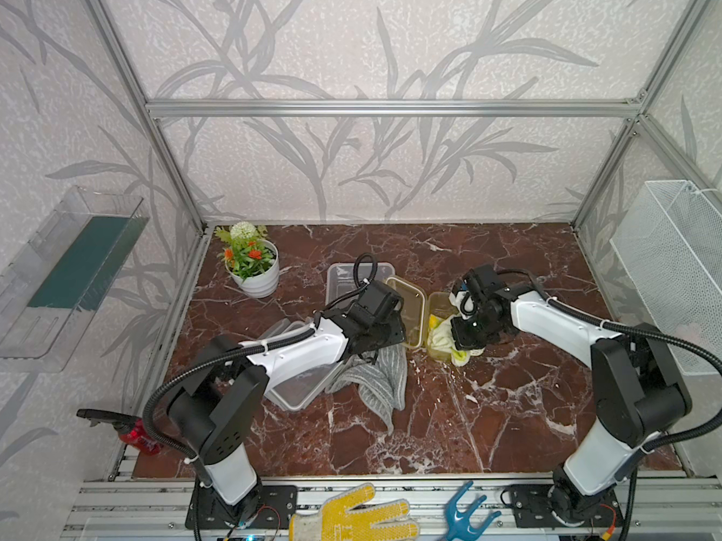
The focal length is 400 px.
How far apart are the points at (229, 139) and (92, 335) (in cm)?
55.8
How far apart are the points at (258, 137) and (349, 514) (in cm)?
88.6
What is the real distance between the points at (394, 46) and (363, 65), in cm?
7.8
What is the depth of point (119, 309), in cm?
90.1
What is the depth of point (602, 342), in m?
0.506
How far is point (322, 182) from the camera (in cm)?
116.0
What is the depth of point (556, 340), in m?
0.592
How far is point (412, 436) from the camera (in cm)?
83.7
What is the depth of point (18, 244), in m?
0.648
